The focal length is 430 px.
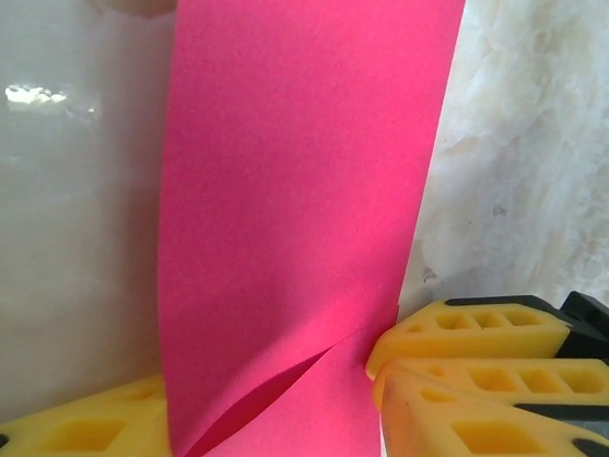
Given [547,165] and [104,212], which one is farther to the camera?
[547,165]

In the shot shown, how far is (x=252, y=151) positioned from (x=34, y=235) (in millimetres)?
42

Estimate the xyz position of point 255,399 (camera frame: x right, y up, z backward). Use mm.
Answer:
(-12, -42, -105)

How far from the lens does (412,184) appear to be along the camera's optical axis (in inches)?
5.31

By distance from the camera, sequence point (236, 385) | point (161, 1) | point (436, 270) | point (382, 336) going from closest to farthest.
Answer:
point (161, 1) < point (236, 385) < point (382, 336) < point (436, 270)

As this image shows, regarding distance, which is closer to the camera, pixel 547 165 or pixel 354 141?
pixel 354 141

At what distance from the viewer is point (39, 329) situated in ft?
0.237

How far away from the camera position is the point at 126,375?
0.086 metres

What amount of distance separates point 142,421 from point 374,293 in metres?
0.083

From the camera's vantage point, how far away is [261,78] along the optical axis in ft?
0.280

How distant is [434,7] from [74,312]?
0.116 metres

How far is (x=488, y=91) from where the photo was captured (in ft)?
0.506

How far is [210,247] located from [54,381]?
0.124 ft

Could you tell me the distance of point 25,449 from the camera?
0.058m

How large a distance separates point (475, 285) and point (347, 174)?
10.9 centimetres

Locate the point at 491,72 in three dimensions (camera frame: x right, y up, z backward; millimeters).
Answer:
(65, 54, -152)

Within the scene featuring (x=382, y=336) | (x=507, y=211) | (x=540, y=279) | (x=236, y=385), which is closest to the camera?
(x=236, y=385)

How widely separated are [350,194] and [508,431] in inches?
2.54

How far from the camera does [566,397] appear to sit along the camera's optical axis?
0.095 m

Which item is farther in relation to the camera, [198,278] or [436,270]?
[436,270]

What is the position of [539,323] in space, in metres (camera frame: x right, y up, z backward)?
(0.068, -0.027, -0.126)

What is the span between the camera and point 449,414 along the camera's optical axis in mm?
71

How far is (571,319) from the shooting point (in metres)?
0.129
